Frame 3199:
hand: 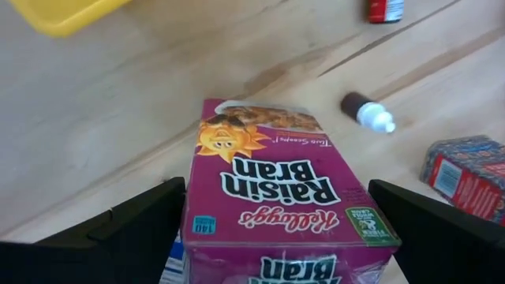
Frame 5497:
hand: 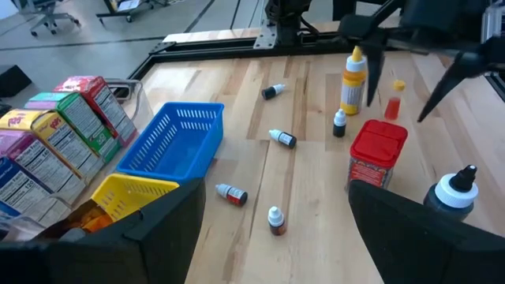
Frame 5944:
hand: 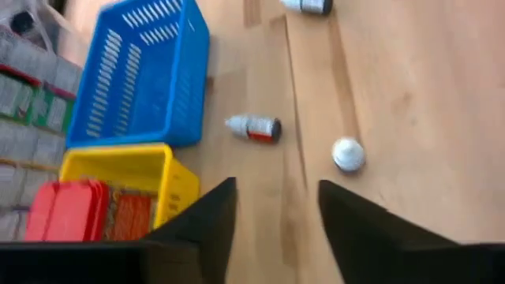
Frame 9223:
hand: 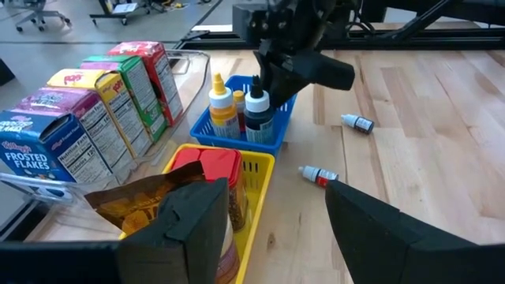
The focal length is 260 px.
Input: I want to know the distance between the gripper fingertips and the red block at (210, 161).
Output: 0.138 m.
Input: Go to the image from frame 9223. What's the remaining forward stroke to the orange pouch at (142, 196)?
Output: 0.065 m.
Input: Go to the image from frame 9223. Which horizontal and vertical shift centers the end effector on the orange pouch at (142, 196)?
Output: Left 0.092 m, down 0.044 m.
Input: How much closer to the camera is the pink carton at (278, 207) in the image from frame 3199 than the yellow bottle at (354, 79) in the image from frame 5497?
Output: 0.305 m.
